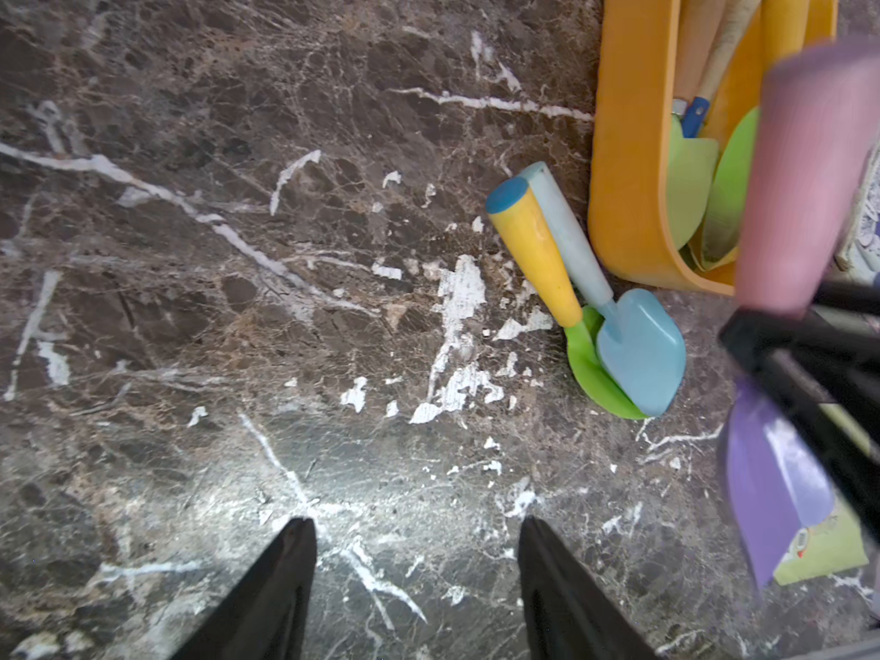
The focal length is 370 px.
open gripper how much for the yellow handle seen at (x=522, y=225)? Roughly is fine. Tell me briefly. About 2 cm across.
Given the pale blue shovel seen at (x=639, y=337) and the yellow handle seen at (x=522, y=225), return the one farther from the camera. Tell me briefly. The pale blue shovel, I'd say.
